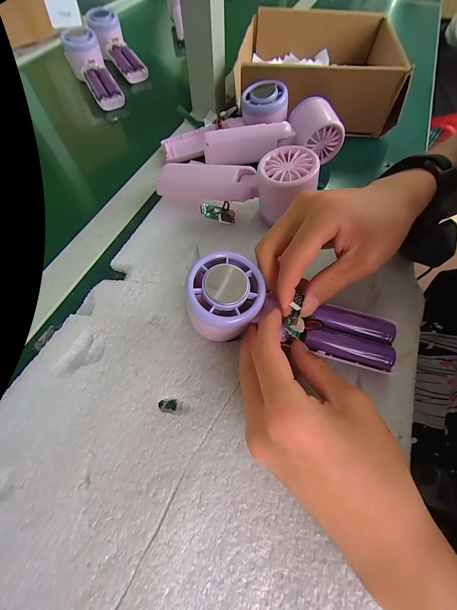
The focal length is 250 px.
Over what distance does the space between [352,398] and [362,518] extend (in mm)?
52

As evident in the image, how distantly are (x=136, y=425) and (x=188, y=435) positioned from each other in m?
0.04

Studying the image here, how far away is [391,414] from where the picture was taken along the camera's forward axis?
18.3 centimetres

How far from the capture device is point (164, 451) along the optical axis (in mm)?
173

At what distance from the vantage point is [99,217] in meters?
0.29

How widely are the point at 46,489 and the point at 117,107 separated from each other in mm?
505

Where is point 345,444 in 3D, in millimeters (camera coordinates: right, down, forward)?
(55, 66, 120)

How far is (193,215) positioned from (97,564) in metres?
0.28

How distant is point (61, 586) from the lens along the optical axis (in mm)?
141

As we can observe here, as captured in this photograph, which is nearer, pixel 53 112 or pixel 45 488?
pixel 45 488

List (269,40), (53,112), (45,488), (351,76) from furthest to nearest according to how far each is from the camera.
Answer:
(53,112) → (269,40) → (351,76) → (45,488)

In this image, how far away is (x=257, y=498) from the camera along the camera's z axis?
6.38 inches

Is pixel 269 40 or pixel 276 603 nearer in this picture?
pixel 276 603

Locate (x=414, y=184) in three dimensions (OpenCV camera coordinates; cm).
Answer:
(14.4, -9.3, 19.6)

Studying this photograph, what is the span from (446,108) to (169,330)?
1.34 meters

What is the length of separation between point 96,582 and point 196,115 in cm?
51.3

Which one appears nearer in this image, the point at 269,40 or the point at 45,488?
the point at 45,488

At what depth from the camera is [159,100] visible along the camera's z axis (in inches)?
18.68

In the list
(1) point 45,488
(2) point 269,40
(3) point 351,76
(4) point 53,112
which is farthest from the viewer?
(4) point 53,112

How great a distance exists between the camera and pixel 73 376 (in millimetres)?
196

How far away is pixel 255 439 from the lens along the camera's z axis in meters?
0.13

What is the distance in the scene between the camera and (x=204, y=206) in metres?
0.25

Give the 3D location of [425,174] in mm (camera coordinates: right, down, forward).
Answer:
(156, -104, 201)
